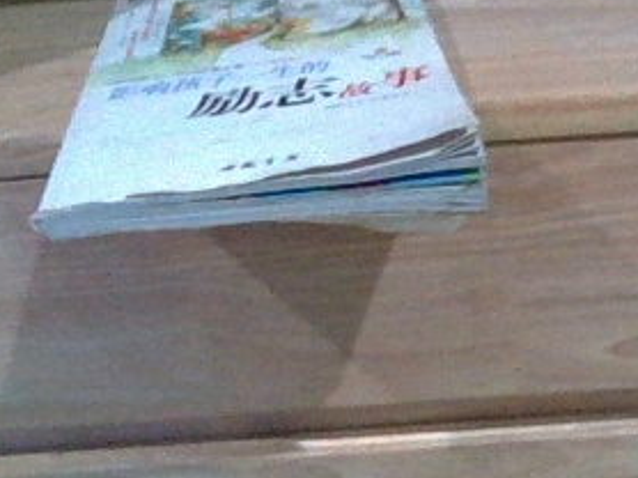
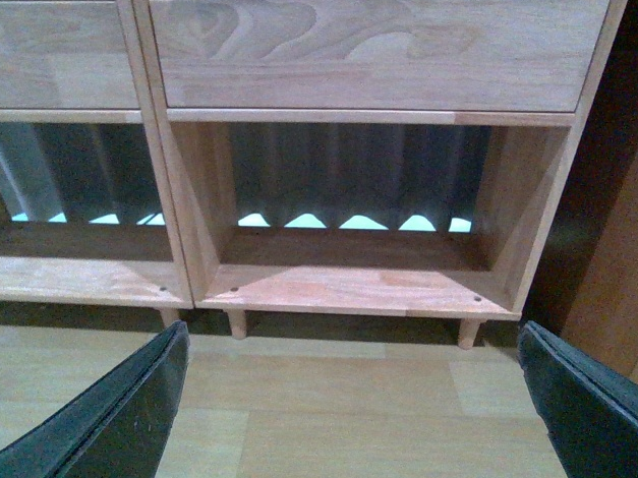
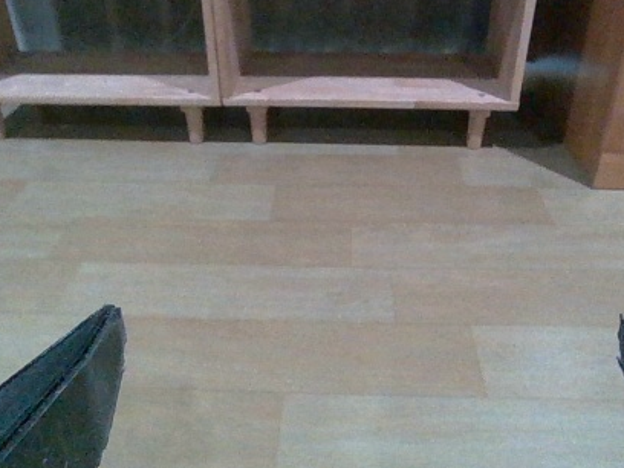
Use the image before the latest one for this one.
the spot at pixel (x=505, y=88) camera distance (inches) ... 20.2
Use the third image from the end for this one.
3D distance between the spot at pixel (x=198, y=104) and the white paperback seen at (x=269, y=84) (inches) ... 1.1
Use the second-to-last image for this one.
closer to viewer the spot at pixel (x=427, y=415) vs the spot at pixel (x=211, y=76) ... spot at pixel (x=211, y=76)
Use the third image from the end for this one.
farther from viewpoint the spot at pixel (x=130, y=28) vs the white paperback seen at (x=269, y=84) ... spot at pixel (x=130, y=28)
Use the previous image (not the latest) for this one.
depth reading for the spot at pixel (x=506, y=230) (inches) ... 29.1
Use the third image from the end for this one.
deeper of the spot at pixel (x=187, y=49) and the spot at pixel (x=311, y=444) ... spot at pixel (x=311, y=444)
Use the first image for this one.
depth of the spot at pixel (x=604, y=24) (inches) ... 15.8
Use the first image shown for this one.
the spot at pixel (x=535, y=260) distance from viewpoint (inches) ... 15.0
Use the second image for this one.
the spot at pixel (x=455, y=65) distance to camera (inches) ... 19.8
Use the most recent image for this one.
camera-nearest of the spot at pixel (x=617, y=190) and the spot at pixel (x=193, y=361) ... spot at pixel (x=193, y=361)
